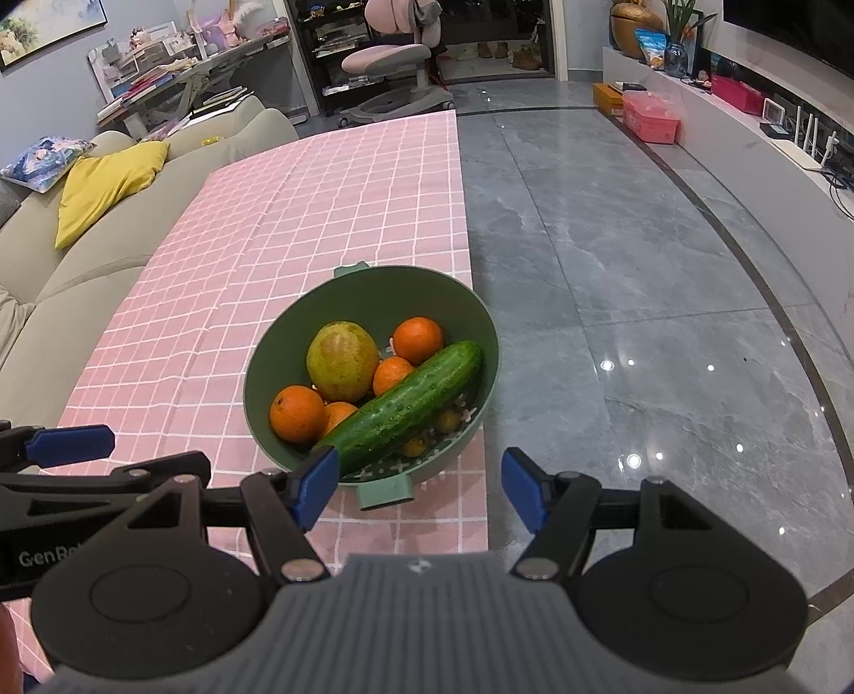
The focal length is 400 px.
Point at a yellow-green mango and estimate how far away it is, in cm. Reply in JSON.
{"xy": [341, 360], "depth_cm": 32.0}
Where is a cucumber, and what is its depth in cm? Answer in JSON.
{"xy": [406, 405], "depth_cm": 27.9}
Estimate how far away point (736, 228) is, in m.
1.001
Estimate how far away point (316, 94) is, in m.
2.232
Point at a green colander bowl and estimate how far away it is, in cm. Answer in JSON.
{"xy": [373, 293], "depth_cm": 35.5}
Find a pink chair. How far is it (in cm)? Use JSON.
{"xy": [394, 69], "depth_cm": 169.8}
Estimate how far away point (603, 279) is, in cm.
96.1
